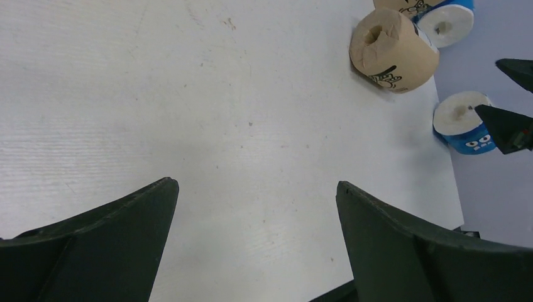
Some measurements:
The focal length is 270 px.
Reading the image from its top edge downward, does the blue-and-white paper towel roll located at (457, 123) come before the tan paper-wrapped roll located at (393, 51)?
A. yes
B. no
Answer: B.
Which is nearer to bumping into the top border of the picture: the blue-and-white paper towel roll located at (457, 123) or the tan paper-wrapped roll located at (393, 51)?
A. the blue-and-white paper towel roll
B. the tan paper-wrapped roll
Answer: B.
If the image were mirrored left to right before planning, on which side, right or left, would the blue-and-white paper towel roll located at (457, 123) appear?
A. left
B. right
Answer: A.
